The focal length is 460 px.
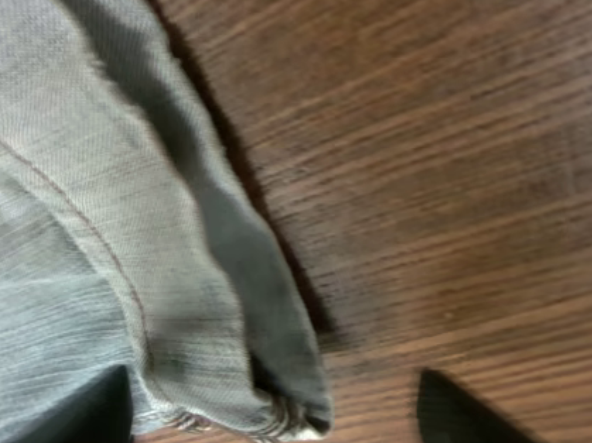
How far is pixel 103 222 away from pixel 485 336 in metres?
0.084

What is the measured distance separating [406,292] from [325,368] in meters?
0.033

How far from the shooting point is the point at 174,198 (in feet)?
0.274

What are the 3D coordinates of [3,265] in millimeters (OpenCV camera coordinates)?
(-67, 10, 102)

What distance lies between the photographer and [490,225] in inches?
3.31

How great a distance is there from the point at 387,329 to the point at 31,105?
0.084 m

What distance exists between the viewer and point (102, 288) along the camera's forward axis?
10.2cm

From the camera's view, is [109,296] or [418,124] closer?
[418,124]

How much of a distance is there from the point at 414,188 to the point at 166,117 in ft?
0.145

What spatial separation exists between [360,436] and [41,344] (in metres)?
0.092

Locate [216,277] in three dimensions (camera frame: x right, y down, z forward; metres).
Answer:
(-0.016, 0.011, 0.093)

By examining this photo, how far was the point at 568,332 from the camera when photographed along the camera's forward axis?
0.099 metres

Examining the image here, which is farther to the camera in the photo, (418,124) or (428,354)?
(428,354)

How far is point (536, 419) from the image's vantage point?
0.119 metres

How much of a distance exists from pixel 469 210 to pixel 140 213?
0.061 metres

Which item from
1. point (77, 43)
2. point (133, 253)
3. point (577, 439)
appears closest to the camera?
point (77, 43)

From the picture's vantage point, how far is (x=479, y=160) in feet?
0.251

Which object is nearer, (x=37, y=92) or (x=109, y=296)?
(x=37, y=92)

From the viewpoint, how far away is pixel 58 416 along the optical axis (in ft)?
0.223

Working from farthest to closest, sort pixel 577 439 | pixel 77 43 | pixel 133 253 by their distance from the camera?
pixel 577 439 → pixel 133 253 → pixel 77 43

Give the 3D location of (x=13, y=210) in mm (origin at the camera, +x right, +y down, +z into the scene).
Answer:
(-58, -2, 91)

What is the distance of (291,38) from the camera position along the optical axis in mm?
68

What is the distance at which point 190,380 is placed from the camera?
100 millimetres
